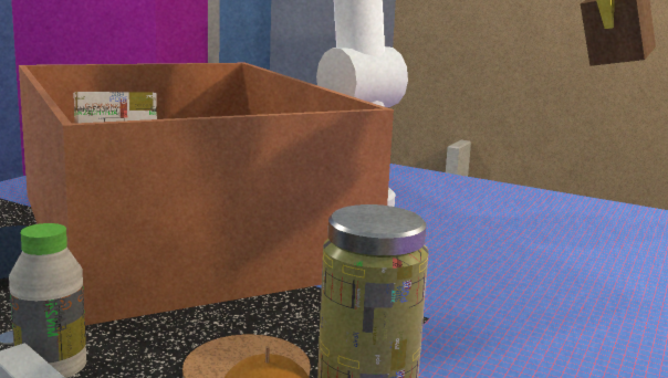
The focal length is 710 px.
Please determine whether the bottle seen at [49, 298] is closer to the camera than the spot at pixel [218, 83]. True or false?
true
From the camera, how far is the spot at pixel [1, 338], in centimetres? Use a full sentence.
The z-distance from the camera to the spot at pixel [1, 338] is 56.6 centimetres.
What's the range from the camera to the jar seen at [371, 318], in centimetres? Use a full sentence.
From where the picture was taken, the jar seen at [371, 318] is about 43.4 centimetres away.
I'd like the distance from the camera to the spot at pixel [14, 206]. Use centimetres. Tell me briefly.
The spot at pixel [14, 206] sits 88.8 centimetres from the camera.
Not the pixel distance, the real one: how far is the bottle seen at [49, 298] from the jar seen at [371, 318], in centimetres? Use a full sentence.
The direct distance between the bottle seen at [49, 298] and the jar seen at [371, 318] works out to 22.9 centimetres.
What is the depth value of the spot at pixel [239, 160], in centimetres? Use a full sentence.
Along the camera's viewing axis, the spot at pixel [239, 160] is 62.3 centimetres out.
